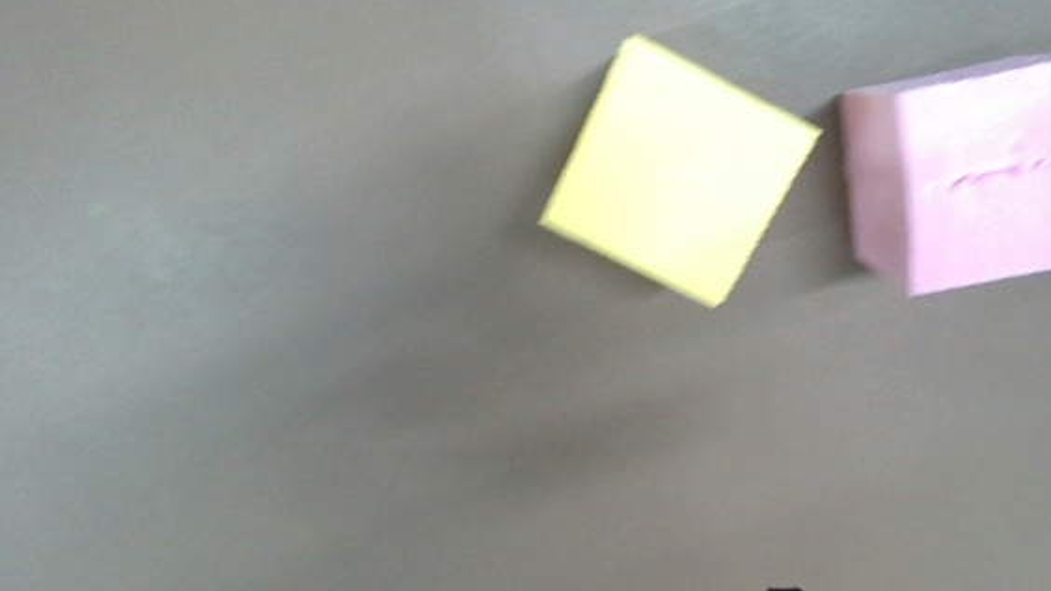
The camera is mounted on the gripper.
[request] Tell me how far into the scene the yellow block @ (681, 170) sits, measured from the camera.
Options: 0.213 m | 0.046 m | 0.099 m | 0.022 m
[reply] 0.213 m
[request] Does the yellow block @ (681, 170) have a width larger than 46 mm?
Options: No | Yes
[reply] Yes
